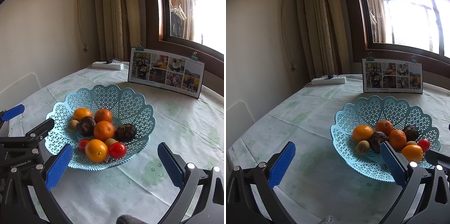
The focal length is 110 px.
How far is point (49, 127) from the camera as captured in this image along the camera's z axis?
13.6cm

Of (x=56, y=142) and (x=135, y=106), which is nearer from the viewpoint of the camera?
(x=56, y=142)

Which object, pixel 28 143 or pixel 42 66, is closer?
pixel 28 143

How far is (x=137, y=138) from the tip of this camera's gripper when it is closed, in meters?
0.069

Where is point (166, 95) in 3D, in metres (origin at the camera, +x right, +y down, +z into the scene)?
(0.182, -0.055, 0.323)

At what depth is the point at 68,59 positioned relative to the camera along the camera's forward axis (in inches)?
29.21

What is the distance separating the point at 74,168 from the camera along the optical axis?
0.118m

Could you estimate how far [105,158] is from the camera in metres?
0.149

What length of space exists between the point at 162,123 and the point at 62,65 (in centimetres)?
83.2

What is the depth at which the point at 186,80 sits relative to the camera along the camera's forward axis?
30.6cm

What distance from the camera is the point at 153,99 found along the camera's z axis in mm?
311

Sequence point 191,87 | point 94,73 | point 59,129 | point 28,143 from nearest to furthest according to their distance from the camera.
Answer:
point 28,143, point 59,129, point 191,87, point 94,73

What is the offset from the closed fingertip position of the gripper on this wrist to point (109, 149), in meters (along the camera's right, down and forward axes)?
(-0.009, 0.018, 0.023)

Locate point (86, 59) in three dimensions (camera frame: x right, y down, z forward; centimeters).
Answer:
(-22.8, -47.7, 85.2)

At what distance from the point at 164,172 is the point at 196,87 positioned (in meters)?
0.334

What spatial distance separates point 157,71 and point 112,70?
259 mm

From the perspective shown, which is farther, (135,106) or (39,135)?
(135,106)

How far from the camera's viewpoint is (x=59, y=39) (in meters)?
0.606

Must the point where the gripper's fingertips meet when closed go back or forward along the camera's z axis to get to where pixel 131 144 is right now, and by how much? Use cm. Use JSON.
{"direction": "forward", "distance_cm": 5.1}

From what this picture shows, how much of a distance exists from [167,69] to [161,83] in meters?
0.060

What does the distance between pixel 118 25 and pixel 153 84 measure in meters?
0.589

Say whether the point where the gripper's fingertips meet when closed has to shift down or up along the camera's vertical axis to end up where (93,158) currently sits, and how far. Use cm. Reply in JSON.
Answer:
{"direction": "down", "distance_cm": 2.8}

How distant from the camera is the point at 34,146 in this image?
0.090 metres

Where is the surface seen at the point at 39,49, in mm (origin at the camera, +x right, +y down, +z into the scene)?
(-534, -454, 538)

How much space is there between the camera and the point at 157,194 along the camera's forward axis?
0.120m

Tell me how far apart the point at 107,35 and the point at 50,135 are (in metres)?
0.884

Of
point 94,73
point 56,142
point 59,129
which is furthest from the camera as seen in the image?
point 94,73
